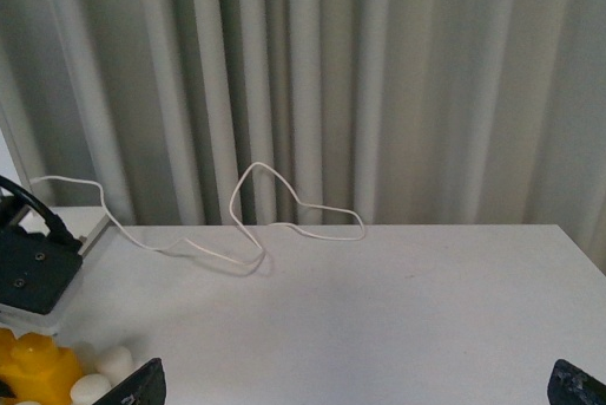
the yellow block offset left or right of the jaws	left 7.3 in
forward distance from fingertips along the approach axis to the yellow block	6.0 in
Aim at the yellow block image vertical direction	down
